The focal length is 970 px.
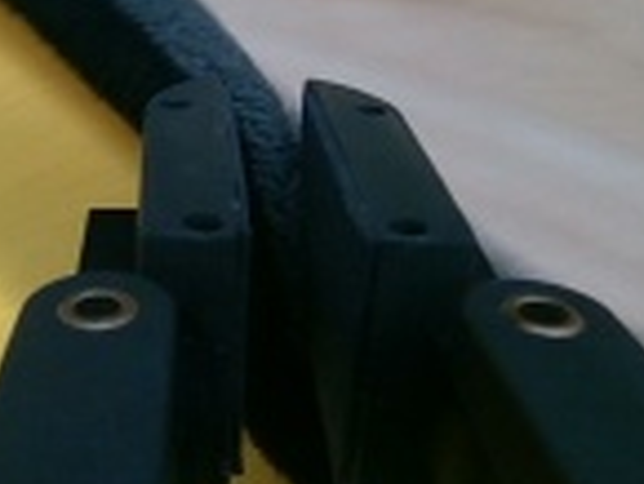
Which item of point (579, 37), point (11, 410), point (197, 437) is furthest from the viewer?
point (579, 37)

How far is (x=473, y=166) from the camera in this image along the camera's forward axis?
16.3 centimetres

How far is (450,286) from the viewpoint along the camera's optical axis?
0.080 m

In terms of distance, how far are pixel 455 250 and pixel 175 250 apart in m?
0.022

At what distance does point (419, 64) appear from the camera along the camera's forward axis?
0.170m

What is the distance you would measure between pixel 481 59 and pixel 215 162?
0.097 metres

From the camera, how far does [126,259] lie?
0.284ft

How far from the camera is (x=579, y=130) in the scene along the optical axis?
0.172 m

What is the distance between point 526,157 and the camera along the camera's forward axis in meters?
0.167

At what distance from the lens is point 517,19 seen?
0.592 feet

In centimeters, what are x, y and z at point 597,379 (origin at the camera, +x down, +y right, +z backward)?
(0.9, 1.8, -6.8)

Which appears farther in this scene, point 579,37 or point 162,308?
point 579,37

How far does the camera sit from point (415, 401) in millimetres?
82

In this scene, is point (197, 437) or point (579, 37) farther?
point (579, 37)

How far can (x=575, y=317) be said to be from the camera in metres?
0.075

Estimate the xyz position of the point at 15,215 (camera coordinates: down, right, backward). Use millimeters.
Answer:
(-4, -45, -138)

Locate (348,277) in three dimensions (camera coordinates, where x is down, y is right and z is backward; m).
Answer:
(0.003, 0.002, -0.083)

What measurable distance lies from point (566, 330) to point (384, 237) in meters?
0.015

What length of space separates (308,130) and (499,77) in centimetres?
8.0

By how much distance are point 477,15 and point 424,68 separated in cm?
1.8

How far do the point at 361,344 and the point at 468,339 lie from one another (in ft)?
0.035

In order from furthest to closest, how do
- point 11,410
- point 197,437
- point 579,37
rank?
point 579,37, point 197,437, point 11,410
